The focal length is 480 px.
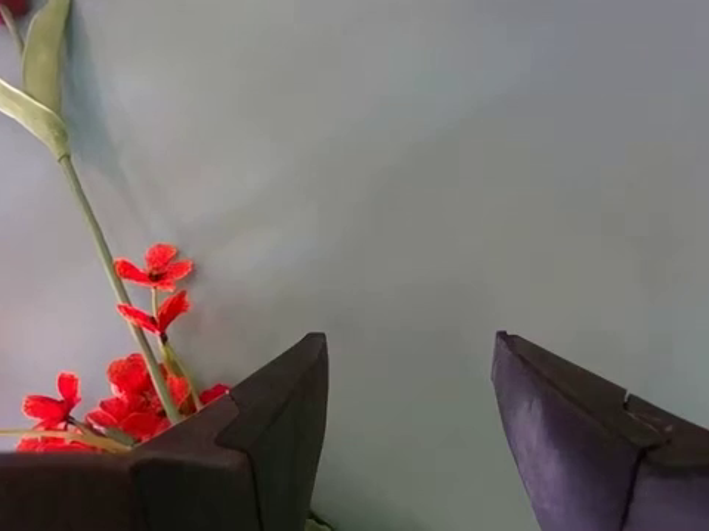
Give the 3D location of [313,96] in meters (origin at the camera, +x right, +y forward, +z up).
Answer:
(-0.019, 0.228, 0.080)

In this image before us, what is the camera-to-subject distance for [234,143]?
0.24 m

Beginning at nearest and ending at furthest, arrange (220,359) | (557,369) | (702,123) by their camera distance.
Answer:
(557,369)
(702,123)
(220,359)

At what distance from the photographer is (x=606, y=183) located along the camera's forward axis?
185 mm

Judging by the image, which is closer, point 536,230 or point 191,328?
point 536,230

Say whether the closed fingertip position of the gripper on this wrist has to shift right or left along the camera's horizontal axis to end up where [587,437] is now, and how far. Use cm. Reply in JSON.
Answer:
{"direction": "right", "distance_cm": 2.0}

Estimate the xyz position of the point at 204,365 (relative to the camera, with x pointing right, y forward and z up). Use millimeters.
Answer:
(-69, 223, -46)

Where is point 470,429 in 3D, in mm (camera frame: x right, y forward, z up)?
(45, 185, -65)

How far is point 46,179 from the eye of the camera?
26.6 centimetres

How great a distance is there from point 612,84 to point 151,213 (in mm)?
219

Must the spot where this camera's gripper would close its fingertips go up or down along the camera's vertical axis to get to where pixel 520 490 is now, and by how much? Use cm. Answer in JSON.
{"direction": "down", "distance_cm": 6.5}

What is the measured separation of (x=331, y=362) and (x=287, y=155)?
0.322 feet

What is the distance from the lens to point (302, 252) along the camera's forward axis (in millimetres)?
217

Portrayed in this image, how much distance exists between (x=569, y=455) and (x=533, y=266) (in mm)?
126

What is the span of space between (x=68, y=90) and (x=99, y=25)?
0.133 ft

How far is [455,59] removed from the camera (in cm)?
21.1

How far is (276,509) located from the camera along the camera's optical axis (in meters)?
0.07

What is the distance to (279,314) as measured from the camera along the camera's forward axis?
0.709ft

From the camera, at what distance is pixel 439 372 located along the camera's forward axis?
0.631ft

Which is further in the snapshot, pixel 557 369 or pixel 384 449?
pixel 384 449

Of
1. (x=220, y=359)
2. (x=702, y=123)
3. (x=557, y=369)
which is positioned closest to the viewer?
(x=557, y=369)

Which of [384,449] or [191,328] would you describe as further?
[191,328]

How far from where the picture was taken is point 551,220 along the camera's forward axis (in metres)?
0.19

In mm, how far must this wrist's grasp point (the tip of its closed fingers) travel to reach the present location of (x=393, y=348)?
91

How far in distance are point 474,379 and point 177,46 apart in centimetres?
22.4

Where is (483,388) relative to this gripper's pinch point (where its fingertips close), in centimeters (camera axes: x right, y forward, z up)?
(3.7, 7.7, -2.8)
